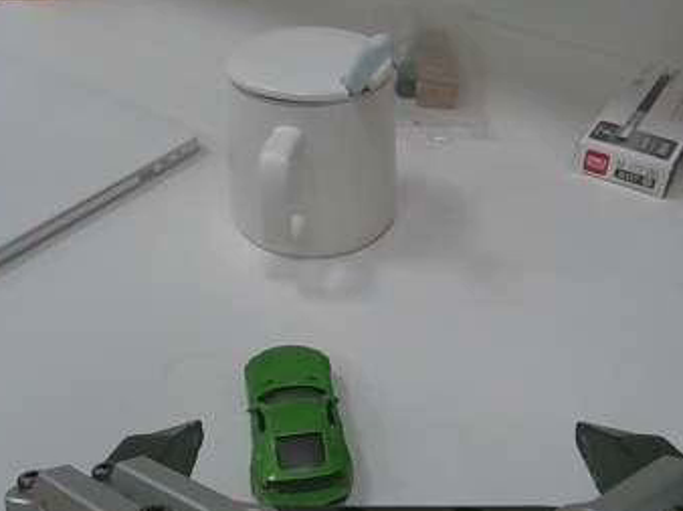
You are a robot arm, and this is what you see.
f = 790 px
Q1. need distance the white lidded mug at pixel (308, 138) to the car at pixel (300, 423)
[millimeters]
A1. It comes to 140mm.

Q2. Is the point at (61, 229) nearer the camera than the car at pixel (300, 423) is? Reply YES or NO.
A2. NO

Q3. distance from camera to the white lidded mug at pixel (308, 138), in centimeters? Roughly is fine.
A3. It's roughly 38cm from the lens.

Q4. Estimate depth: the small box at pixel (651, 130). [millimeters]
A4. 489mm or so.

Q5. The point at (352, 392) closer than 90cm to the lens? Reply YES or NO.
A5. YES

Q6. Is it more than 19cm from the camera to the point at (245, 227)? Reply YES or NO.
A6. YES

